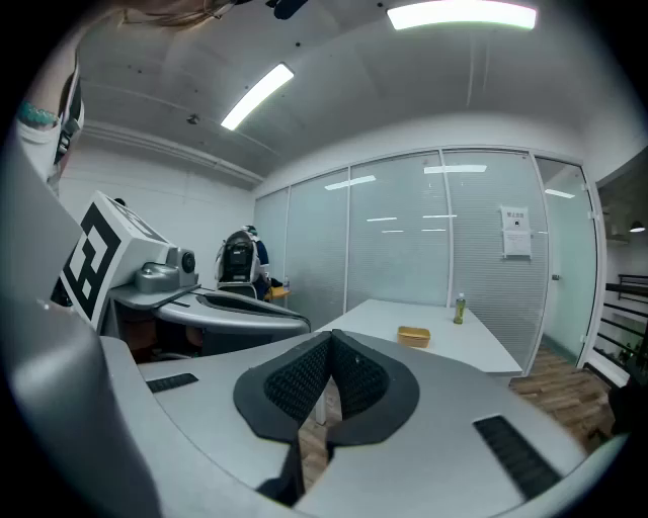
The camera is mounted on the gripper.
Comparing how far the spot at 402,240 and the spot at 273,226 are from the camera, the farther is the spot at 273,226.
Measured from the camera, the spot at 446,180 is 1.22 m away.
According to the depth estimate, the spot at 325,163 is 2.01 m from the camera.
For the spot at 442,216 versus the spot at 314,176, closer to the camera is the spot at 442,216.
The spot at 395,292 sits 1.48 m from the camera.
